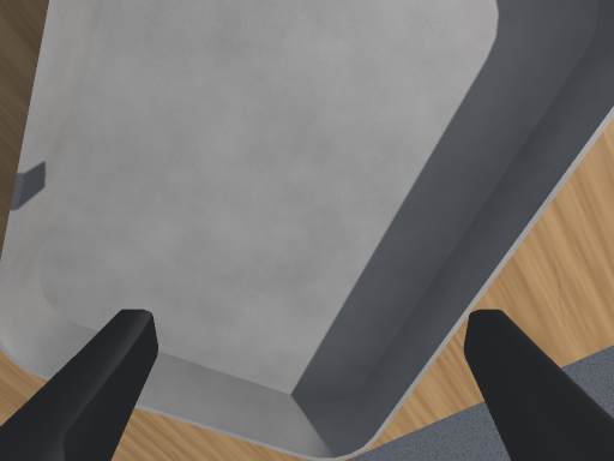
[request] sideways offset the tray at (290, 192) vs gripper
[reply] left 1.0 cm
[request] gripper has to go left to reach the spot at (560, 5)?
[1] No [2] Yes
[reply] [1] No
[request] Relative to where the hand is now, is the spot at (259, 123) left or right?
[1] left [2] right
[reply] [1] left
